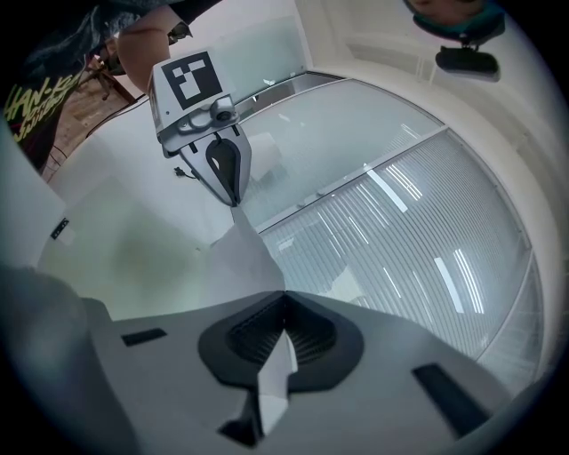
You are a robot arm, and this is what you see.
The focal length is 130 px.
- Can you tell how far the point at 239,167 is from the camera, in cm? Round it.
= 18
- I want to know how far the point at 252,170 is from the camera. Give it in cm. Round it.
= 48
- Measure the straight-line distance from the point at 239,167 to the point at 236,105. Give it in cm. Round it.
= 8
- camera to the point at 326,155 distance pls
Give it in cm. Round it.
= 55
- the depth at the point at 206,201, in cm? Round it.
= 43
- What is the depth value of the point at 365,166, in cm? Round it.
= 47
